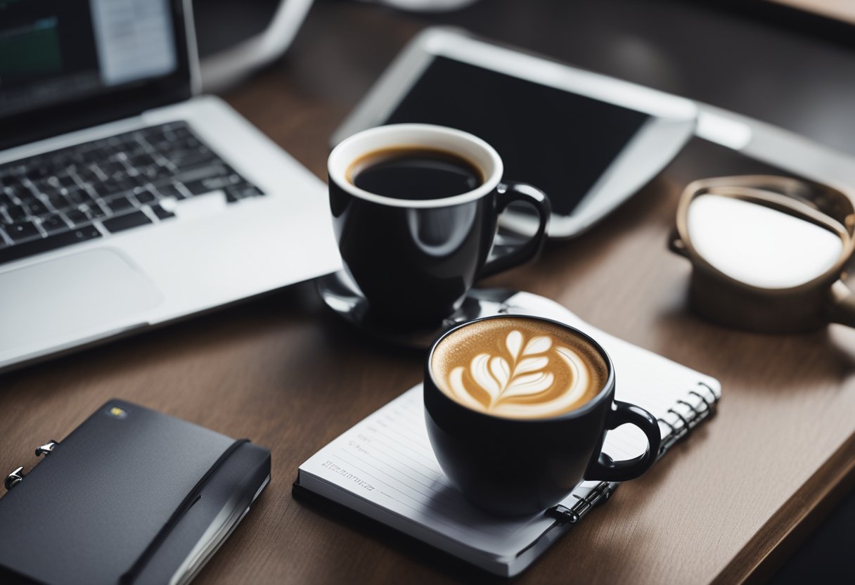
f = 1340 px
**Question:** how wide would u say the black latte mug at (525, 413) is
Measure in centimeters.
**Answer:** 10.8 centimeters

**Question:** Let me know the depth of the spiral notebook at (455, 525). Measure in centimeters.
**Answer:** About 60.6 centimeters.

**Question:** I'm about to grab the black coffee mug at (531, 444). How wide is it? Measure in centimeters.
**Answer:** roughly 10.0 centimeters

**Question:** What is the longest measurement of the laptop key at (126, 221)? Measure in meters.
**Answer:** It comes to about 0.026 meters.

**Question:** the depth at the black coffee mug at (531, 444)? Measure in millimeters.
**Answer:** I'd say 573 millimeters.

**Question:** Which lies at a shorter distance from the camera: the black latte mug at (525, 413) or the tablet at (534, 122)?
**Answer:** The black latte mug is nearer.

